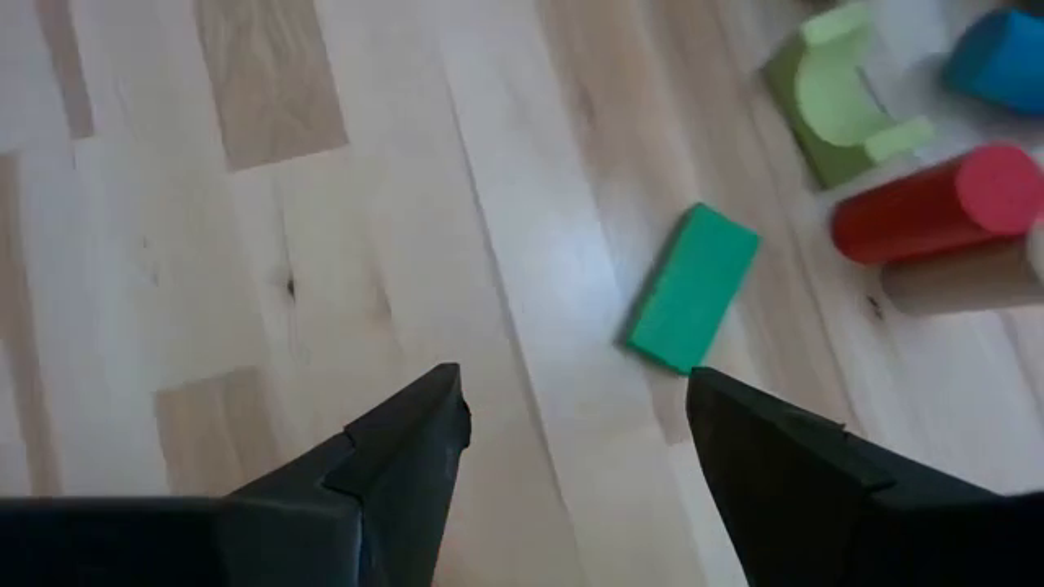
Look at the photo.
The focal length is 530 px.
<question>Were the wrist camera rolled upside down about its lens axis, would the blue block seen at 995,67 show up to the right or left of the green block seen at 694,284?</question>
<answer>left</answer>
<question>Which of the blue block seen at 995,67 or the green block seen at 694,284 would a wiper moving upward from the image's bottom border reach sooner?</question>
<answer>the green block</answer>
